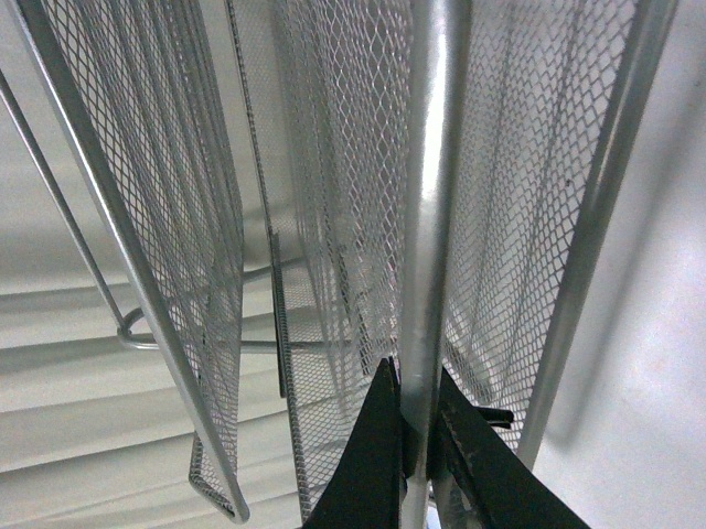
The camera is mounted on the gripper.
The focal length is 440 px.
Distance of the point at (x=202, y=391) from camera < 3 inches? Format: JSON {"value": false}
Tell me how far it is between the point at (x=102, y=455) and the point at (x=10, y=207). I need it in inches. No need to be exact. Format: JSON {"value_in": 14}
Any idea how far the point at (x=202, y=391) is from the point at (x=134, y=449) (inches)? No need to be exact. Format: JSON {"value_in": 21}
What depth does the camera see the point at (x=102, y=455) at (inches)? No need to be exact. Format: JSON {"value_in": 22}
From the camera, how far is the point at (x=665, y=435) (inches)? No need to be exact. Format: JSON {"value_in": 6}
